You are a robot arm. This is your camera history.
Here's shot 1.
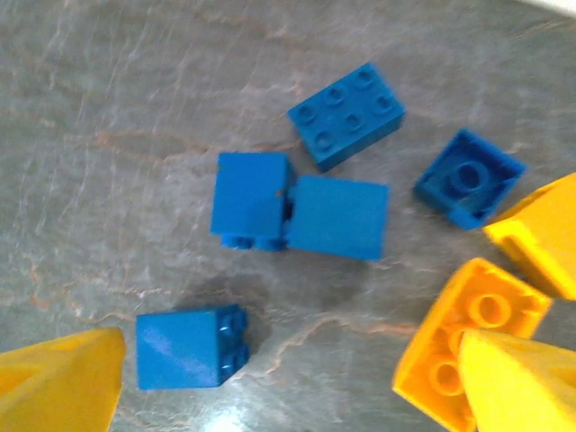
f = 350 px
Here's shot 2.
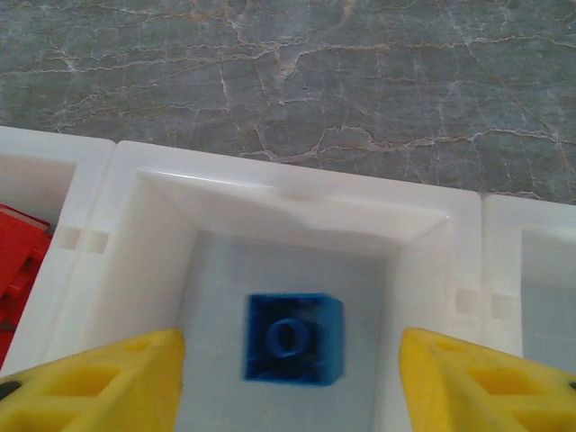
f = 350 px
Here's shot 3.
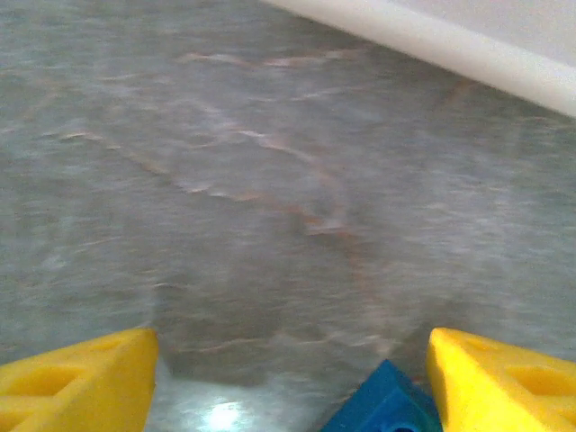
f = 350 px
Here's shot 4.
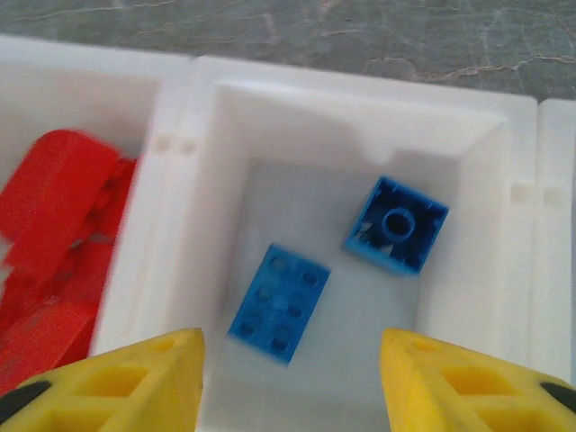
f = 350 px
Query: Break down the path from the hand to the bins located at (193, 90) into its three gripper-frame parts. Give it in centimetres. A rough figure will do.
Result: left by 4 cm, up by 6 cm and forward by 6 cm
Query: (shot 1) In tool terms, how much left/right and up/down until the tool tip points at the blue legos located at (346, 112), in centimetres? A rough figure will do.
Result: right by 3 cm and up by 4 cm
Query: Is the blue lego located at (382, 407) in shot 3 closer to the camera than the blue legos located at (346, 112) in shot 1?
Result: yes
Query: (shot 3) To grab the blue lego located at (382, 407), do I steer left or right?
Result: right
